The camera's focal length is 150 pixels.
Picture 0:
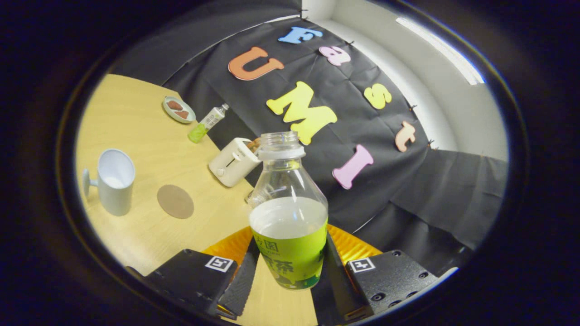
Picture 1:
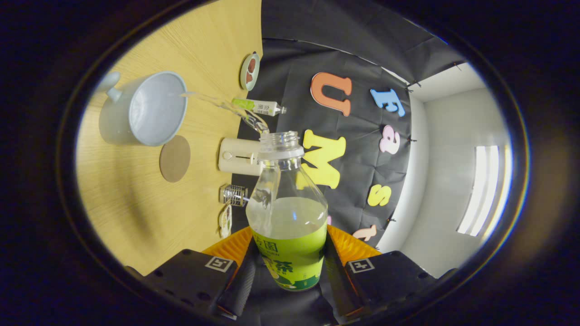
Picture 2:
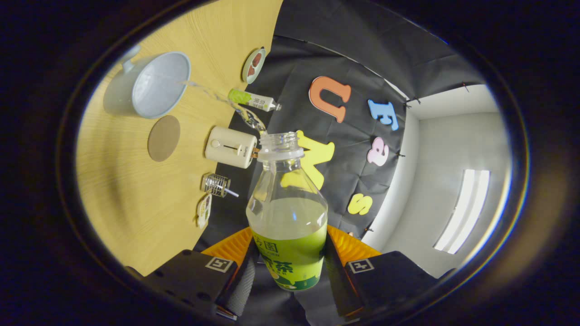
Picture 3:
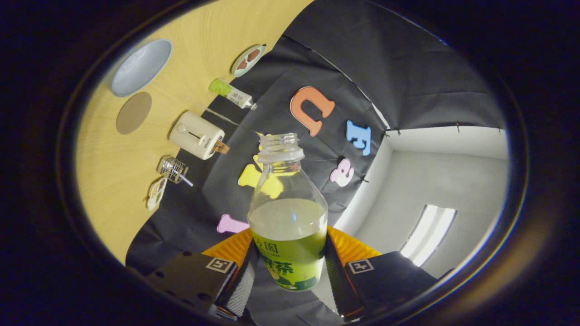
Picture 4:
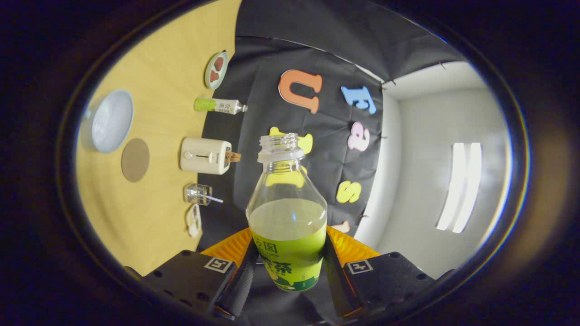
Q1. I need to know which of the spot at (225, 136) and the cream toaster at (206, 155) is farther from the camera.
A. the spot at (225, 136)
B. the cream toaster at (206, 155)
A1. A

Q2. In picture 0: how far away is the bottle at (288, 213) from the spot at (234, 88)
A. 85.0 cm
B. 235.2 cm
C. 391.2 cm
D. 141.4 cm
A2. A

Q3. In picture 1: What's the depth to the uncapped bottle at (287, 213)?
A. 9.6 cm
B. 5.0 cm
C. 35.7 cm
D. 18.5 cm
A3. A

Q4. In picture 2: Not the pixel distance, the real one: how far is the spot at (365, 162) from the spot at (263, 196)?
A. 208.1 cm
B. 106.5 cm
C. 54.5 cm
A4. B

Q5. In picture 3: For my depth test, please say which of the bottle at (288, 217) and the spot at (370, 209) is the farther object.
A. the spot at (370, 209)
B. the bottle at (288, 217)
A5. A

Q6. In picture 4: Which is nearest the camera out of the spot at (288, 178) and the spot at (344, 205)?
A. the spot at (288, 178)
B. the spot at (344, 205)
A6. A

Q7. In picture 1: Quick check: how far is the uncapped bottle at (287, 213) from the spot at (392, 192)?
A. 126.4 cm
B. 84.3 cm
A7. A

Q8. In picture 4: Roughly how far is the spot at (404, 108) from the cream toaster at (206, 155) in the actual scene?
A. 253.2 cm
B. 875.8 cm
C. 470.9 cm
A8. A

